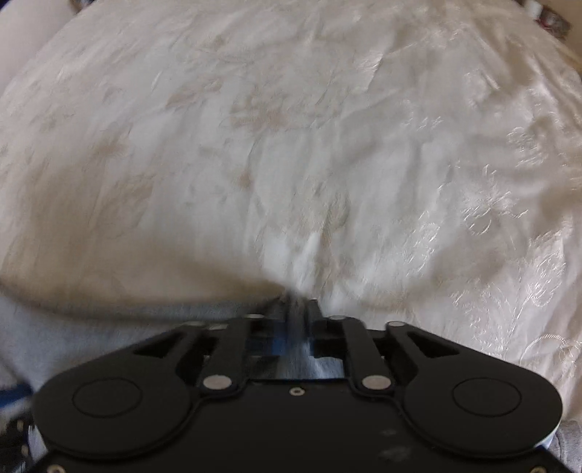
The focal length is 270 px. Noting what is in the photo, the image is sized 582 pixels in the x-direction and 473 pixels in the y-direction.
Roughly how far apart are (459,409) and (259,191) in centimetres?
14.0

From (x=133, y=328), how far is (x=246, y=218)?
92 mm

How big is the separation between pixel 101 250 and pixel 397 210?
7.71 inches

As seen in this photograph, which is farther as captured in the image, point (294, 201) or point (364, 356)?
point (294, 201)

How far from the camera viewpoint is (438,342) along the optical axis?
7.4 cm

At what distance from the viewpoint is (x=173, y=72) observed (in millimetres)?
229

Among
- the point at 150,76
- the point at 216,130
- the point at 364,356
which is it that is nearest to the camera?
the point at 364,356

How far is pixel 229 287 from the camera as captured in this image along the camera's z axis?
13.5 centimetres

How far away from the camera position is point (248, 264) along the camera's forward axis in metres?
0.138

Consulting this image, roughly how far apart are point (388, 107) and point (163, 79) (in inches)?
9.03

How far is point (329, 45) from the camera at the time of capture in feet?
0.759

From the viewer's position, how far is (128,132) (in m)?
0.199

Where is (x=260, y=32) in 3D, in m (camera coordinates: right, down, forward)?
(-0.043, -0.253, 0.249)

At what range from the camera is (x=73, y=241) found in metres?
0.162

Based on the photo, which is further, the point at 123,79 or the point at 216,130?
the point at 123,79

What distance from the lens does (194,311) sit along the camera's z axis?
13.1 centimetres

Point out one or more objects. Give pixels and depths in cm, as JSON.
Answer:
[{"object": "pants", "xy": [108, 320], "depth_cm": 13.1}, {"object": "bedspread", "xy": [291, 145], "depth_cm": 17.7}]

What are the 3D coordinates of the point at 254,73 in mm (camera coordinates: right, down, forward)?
(-40, -160, 216)
